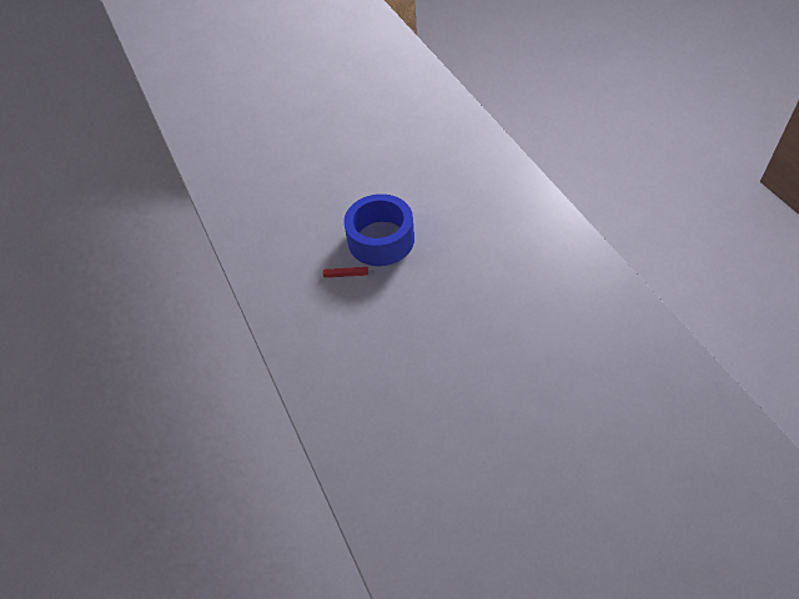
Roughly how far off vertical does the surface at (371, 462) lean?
90°.
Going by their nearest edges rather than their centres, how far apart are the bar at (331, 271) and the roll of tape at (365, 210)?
0.01 metres.
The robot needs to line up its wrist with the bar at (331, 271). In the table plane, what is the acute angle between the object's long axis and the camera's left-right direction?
1°.
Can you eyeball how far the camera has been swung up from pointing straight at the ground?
36°.
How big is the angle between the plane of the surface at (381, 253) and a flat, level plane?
90°.
